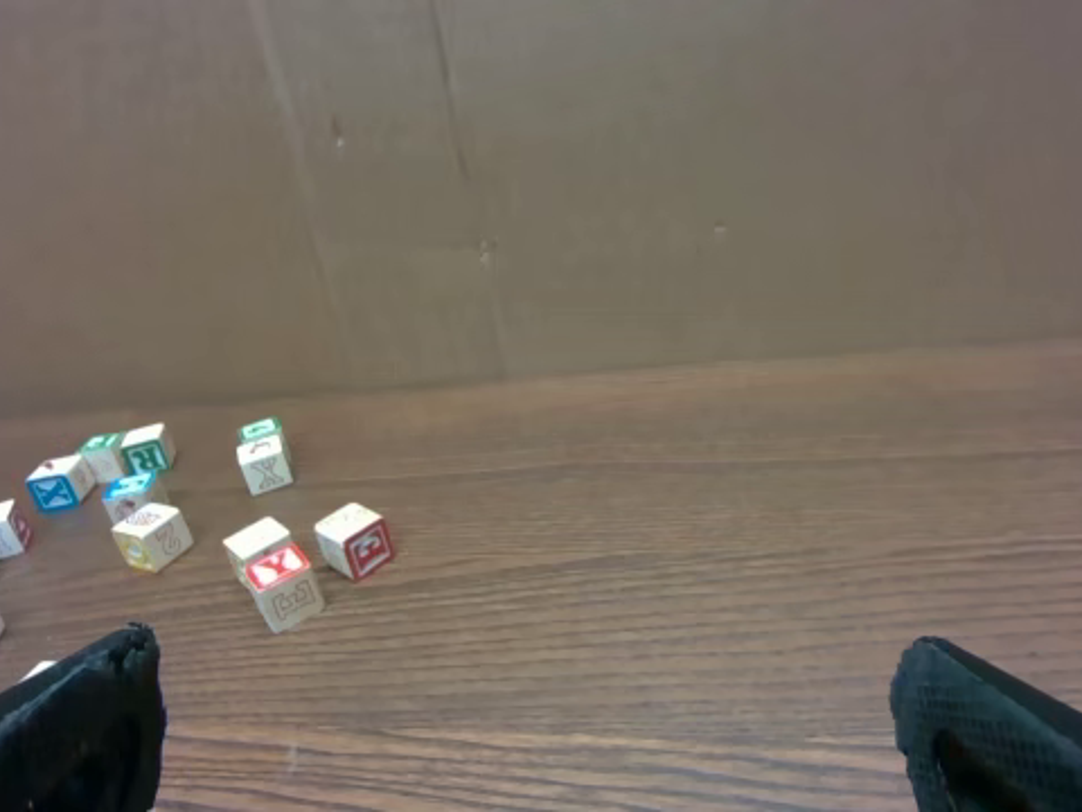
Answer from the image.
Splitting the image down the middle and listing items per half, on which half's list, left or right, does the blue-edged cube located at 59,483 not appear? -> right
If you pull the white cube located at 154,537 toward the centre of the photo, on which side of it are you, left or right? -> right
